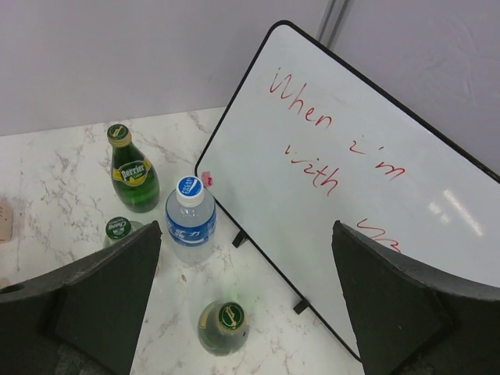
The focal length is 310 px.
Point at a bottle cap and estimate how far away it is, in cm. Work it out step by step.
Position in the image: (190, 191)
Edge pixels: (189, 176), (189, 207)
Size in pixels = 207 - 176 = 31 px
Real size ≈ 3.4 cm
Depth = focal length * real size / size in pixels = 310 * 3.4 / 31 = 34.0 cm
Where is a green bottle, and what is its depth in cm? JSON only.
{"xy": [223, 326], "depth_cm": 29.0}
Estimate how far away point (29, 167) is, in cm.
54.2
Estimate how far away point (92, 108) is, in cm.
57.5
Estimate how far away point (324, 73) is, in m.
0.38
